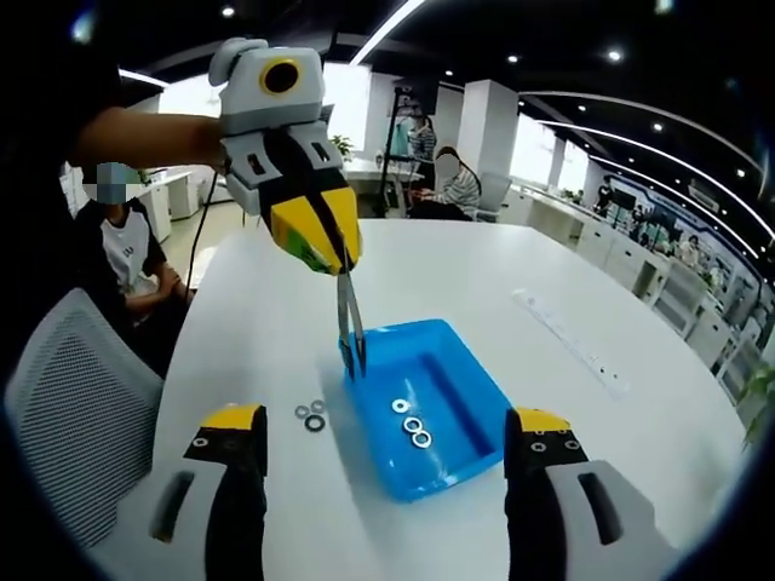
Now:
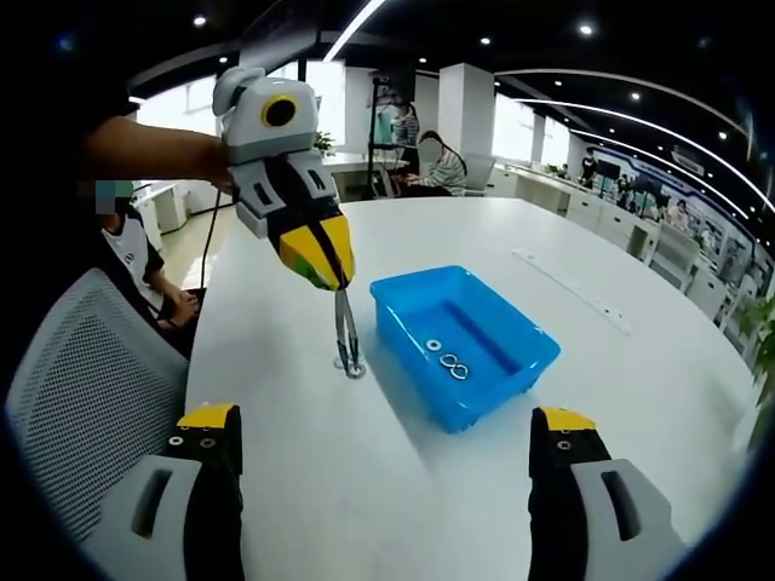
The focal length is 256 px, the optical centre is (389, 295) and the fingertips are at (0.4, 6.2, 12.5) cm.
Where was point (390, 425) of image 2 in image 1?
[340, 491]
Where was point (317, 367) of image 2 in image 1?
[281, 411]
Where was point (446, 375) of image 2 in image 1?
[406, 443]
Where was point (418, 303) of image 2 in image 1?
[393, 355]
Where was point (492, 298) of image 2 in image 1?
[470, 362]
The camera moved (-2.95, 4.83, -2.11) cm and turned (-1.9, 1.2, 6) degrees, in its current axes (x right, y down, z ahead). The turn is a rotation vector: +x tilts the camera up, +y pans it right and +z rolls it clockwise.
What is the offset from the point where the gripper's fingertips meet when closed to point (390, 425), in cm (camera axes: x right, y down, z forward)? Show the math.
Match in image 1: (340, 491)
Lens distortion: too large to triangulate
Depth ≈ 18.9 cm
Right of the camera ≈ 0.1 cm
Down from the camera ≈ 10.5 cm
From the fingertips = (right, down, depth) − fingertips = (0.1, 10.5, 18.9) − (0.4, 6.2, 12.5) = (-0.3, 4.3, 6.4) cm
Between the fingers? no
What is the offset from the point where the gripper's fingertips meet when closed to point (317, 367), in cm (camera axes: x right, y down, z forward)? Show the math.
Match in image 1: (281, 411)
Lens distortion: too large to triangulate
Depth ≈ 23.7 cm
Right of the camera ≈ -7.0 cm
Down from the camera ≈ 7.0 cm
From the fingertips = (right, down, depth) − fingertips = (-7.0, 7.0, 23.7) − (0.4, 6.2, 12.5) = (-7.4, 0.8, 11.2) cm
Between the fingers? no
